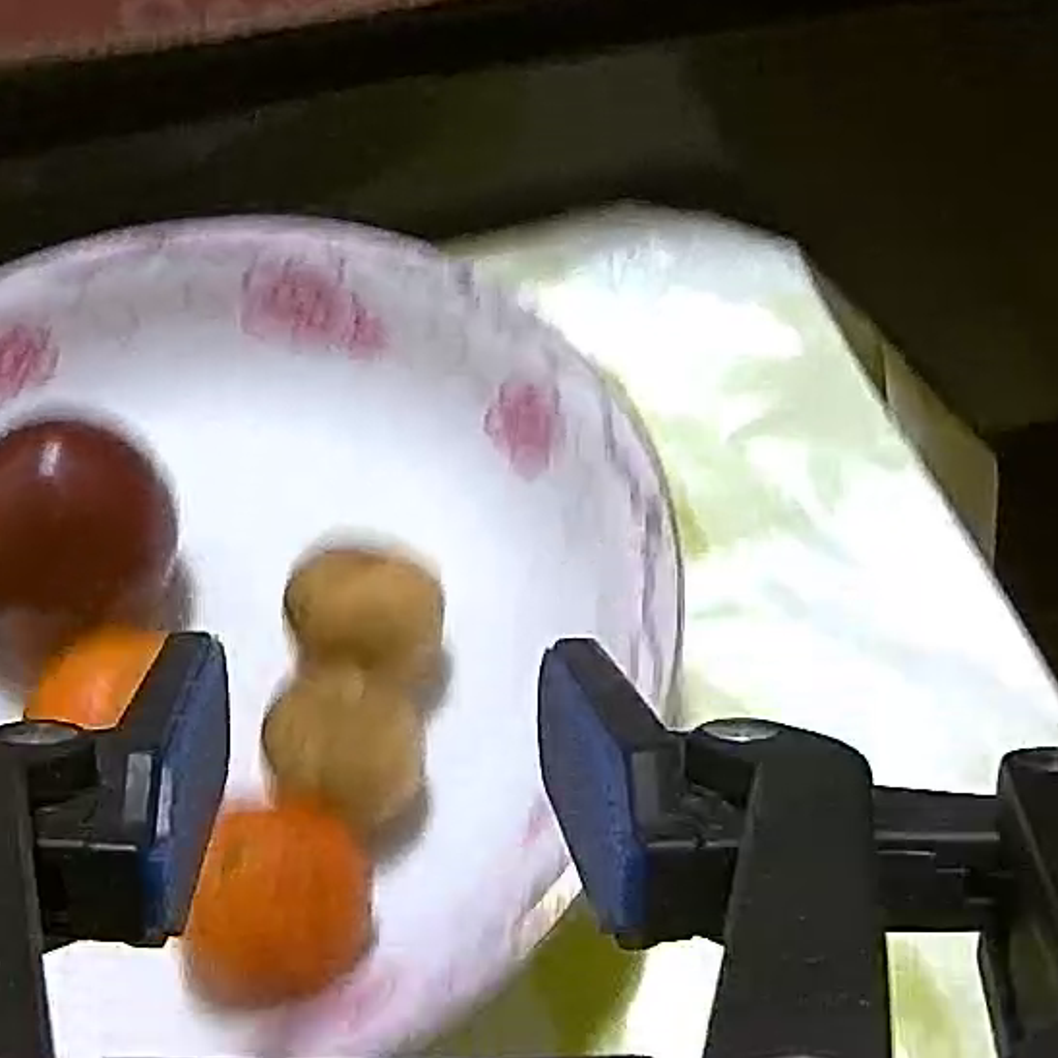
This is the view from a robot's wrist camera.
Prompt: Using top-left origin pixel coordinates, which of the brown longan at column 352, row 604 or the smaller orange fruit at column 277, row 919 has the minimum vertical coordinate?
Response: the brown longan

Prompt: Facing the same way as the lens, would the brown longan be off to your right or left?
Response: left

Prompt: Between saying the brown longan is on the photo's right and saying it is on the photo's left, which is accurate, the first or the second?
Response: the second

